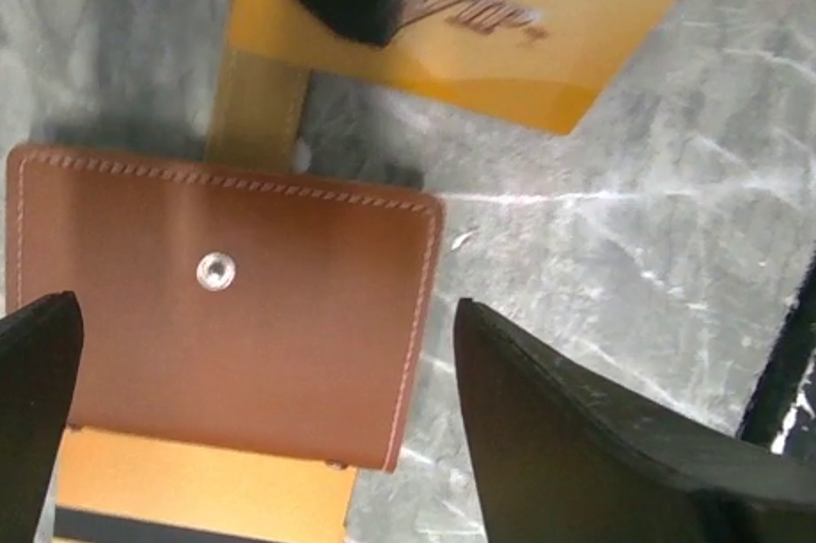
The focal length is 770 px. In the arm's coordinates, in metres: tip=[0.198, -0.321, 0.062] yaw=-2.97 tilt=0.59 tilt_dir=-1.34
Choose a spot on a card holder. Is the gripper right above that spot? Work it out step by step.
Card holder: pixel (219, 327)
Going straight down, the gripper lands at: (277, 254)
Error right in the picture: about -0.015 m
Error up in the picture: about -0.020 m
Picture right, in the arm's axes = (cos(yaw), sin(yaw)) = (cos(-2.97), sin(-2.97)) = (-0.985, -0.171)
Picture up, in the arm's axes = (-sin(yaw), cos(yaw)) = (0.171, -0.985)
Move = error right * picture right + error up * picture up = -0.015 * (-0.985, -0.171) + (-0.020) * (0.171, -0.985) = (0.011, 0.022) m
Goal = tip + move = (0.198, -0.321) + (0.011, 0.022) = (0.209, -0.299) m
Distance to move = sqrt(0.011^2 + 0.022^2) = 0.025 m
Lined up (within 0.02 m)? 0.025 >= 0.02, so no
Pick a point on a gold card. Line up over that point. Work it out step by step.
Gold card: pixel (540, 23)
Going straight down, the gripper lands at: (277, 254)
Error right in the picture: about 0.055 m
Error up in the picture: about 0.054 m
Picture right, in the arm's axes = (cos(yaw), sin(yaw)) = (cos(-2.97), sin(-2.97)) = (-0.985, -0.171)
Picture up, in the arm's axes = (-sin(yaw), cos(yaw)) = (0.171, -0.985)
Move = error right * picture right + error up * picture up = 0.055 * (-0.985, -0.171) + 0.054 * (0.171, -0.985) = (-0.045, -0.063) m
Goal = tip + move = (0.198, -0.321) + (-0.045, -0.063) = (0.153, -0.384) m
Distance to move = sqrt((-0.045)^2 + (-0.063)^2) = 0.077 m
Lined up already (within 0.02 m)? 0.077 >= 0.02, so no
